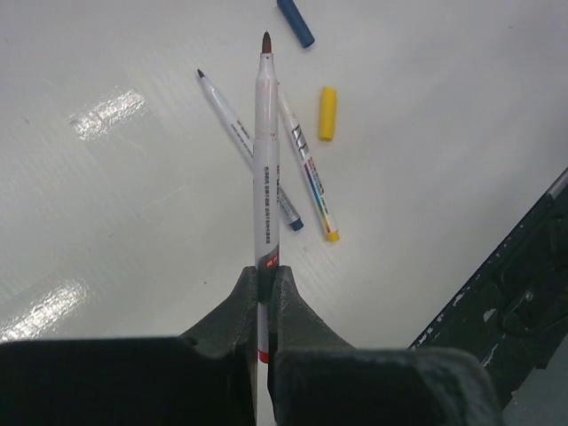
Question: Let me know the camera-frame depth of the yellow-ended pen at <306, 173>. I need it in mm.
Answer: approximately 264 millimetres

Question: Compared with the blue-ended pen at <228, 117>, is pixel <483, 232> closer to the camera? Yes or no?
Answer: no

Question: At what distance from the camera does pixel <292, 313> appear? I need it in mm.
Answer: approximately 94 millimetres

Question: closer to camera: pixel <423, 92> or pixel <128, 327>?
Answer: pixel <128, 327>

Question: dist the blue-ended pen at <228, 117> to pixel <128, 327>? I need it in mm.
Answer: approximately 155 millimetres

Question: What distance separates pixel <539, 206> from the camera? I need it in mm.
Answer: approximately 367 millimetres

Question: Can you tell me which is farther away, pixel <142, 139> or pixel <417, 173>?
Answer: pixel <417, 173>

